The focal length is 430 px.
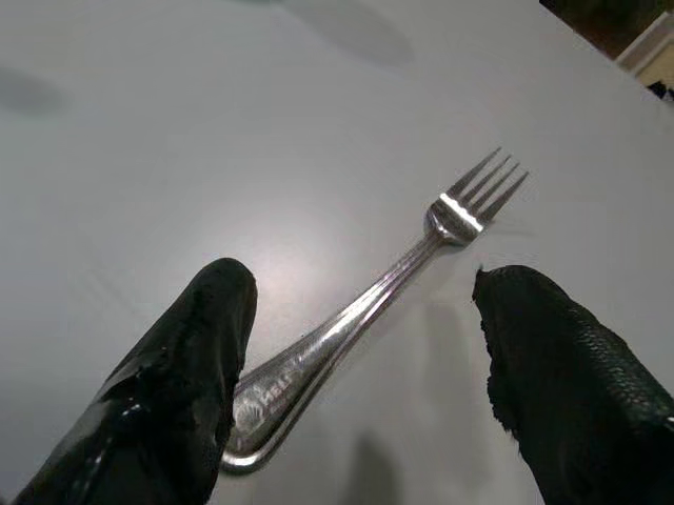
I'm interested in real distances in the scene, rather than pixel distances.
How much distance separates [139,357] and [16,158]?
93 millimetres

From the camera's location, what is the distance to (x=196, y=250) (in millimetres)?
127

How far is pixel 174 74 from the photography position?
0.535 feet

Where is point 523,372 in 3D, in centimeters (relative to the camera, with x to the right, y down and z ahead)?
(3.4, 2.3, 7.7)

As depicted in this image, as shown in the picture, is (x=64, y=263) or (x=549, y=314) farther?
(x=64, y=263)

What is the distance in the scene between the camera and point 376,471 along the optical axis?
0.112 metres

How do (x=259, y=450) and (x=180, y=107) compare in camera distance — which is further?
(x=180, y=107)

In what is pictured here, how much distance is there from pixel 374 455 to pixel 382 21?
0.819 ft

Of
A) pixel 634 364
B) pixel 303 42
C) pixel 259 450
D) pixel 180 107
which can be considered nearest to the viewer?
pixel 634 364

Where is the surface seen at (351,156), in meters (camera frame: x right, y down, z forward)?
(0.005, -0.039, 0.179)

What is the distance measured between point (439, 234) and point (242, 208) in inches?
3.15

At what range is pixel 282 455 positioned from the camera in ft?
0.345

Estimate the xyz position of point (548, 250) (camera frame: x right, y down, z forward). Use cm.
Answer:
(9.7, 0.1, 19.8)

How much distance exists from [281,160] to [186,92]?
0.145 ft

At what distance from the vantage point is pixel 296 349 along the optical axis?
0.122m

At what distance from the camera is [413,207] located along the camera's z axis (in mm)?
176

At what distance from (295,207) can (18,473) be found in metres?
0.101

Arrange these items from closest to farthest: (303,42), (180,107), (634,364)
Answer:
(634,364)
(180,107)
(303,42)

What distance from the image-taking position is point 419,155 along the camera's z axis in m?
0.198

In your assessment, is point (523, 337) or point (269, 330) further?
point (269, 330)

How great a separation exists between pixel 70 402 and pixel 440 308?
0.114m

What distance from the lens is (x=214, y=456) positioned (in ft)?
0.241

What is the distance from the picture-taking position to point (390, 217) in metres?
0.168
